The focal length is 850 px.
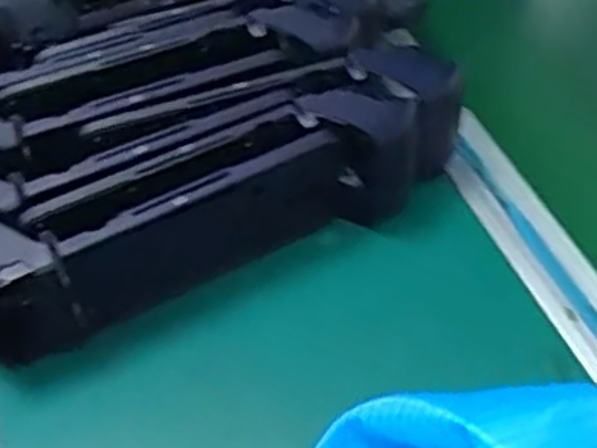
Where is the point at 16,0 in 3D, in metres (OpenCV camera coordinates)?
(-0.185, -0.146, 0.544)

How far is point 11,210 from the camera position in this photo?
43.5 cm

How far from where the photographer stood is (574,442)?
308mm

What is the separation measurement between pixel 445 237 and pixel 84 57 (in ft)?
0.80

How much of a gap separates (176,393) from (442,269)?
16.9cm

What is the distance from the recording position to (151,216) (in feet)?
1.43

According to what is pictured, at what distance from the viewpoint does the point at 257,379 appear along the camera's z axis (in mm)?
480

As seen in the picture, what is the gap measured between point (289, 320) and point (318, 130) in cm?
11.1

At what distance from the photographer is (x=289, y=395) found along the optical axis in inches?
18.79

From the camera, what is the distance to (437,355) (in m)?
0.48

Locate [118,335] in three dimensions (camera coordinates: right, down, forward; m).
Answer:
(-0.102, 0.063, 0.483)

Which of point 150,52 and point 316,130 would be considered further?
point 150,52

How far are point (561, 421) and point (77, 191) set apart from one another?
260 millimetres

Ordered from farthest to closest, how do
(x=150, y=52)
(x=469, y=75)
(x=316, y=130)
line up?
(x=469, y=75) > (x=150, y=52) > (x=316, y=130)

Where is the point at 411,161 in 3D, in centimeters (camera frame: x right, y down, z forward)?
(6.5, -3.6, 49.9)

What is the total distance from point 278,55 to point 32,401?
24.0 centimetres

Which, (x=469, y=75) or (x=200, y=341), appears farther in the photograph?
(x=469, y=75)

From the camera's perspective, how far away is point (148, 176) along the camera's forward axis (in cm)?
45.0

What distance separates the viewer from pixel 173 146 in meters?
0.46

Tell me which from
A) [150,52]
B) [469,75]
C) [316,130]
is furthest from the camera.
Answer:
[469,75]

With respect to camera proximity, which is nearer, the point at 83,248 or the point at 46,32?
the point at 83,248

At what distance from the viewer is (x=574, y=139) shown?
771 mm

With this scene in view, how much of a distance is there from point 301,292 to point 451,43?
0.36 metres
